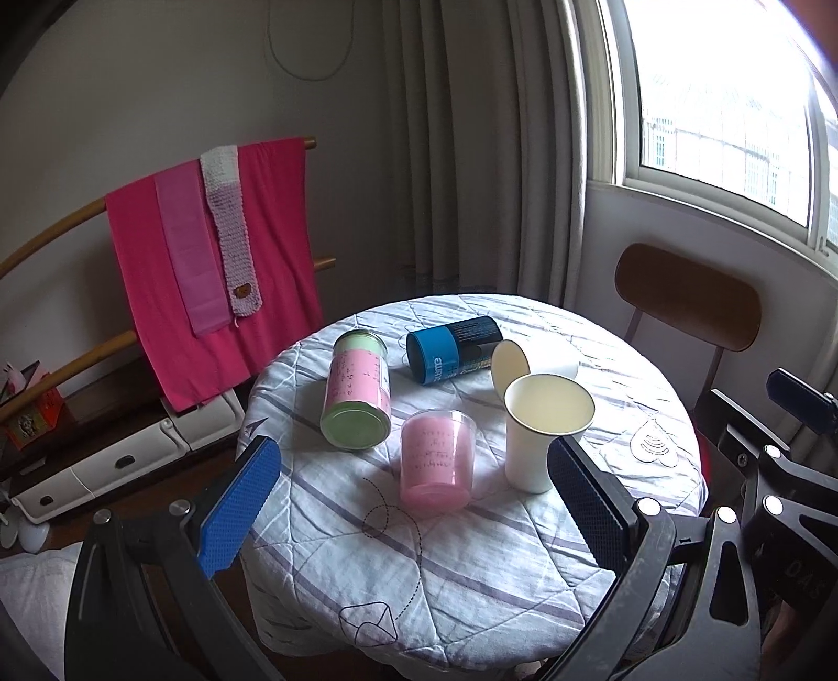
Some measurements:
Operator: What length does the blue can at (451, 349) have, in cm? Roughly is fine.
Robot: 12cm
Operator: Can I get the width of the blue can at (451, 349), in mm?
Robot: 62mm
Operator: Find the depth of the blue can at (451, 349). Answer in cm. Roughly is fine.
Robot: 37cm
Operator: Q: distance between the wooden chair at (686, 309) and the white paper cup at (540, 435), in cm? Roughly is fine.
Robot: 75cm
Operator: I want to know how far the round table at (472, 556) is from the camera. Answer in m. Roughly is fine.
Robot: 0.21m
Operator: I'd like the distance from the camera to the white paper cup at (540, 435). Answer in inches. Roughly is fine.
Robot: 8in
